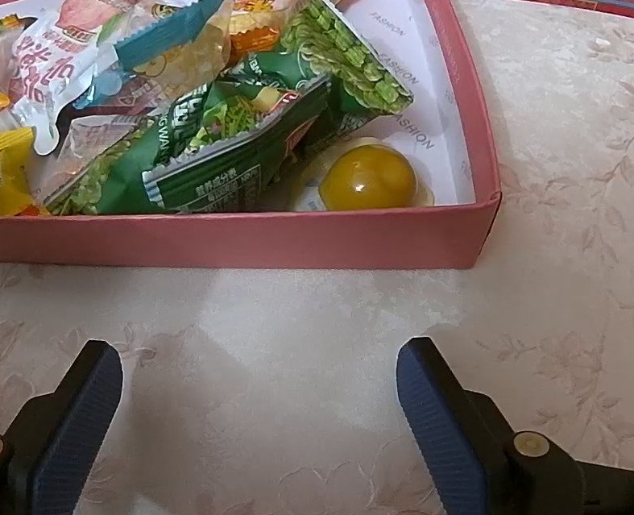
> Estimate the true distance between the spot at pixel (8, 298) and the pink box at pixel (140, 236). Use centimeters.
6.0 centimetres
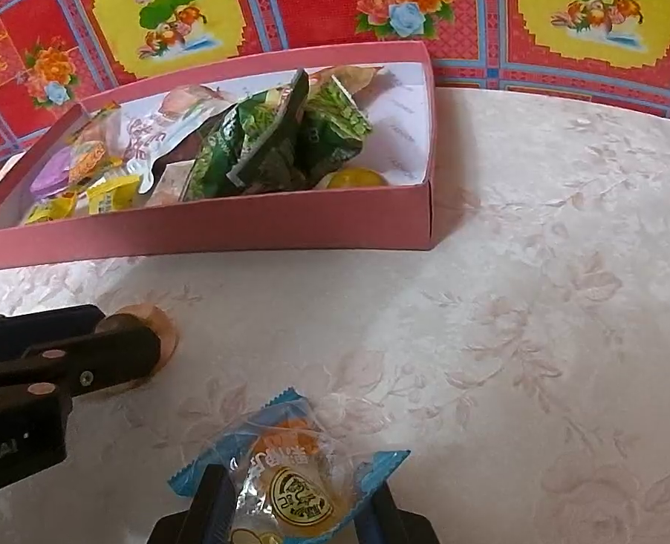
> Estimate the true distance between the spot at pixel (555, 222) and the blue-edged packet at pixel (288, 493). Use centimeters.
15.8 centimetres
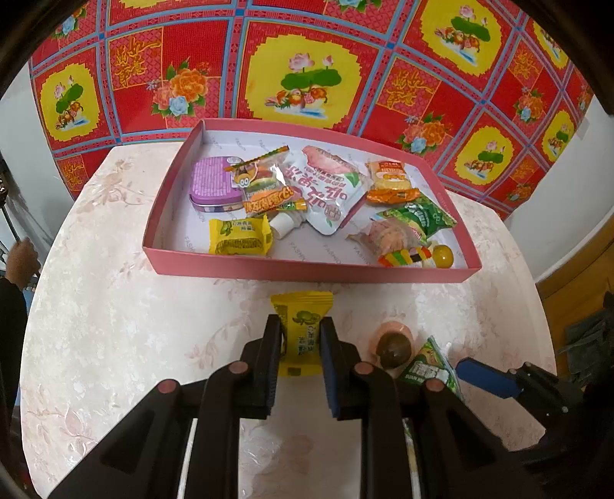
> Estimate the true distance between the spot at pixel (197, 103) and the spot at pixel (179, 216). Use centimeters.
13.5 centimetres
